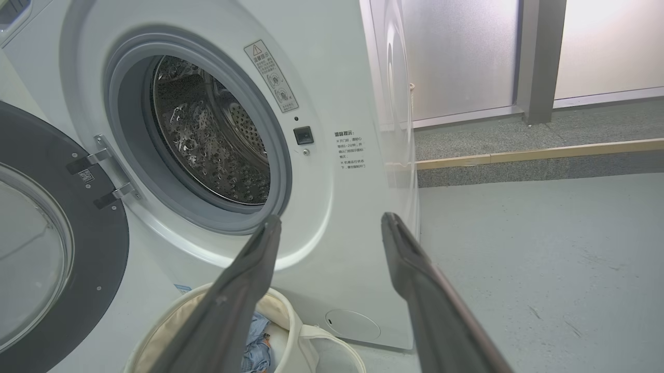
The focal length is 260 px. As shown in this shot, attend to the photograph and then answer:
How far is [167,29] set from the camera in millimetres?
311

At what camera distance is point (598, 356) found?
0.428 meters

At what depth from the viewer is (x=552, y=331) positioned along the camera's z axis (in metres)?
0.490

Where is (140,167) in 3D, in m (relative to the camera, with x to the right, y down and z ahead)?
(-0.355, -0.033, 0.475)

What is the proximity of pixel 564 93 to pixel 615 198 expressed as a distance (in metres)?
0.553

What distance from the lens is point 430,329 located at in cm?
6.4

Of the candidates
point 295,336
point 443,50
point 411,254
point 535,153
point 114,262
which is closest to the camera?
point 411,254

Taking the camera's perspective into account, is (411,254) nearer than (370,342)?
Yes

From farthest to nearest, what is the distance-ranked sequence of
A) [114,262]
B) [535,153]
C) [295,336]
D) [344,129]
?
[535,153] → [114,262] → [295,336] → [344,129]

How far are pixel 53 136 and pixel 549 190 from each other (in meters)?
1.289

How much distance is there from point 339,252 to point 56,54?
0.528m

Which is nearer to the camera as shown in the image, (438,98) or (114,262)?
(114,262)

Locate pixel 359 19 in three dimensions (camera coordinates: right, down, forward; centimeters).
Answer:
(2.8, -15.1, 23.0)

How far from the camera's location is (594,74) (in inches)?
38.91

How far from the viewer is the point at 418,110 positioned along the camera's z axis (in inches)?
49.79

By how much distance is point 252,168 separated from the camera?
0.813m

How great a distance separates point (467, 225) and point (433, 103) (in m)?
0.681

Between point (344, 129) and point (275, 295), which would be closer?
point (344, 129)

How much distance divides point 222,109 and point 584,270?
1.060 meters

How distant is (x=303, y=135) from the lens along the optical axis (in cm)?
33.0

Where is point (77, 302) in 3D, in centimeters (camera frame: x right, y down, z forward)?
(-44.1, 20.6, 42.7)

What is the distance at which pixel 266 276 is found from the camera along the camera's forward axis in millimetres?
88

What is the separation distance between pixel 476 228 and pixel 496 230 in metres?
0.052
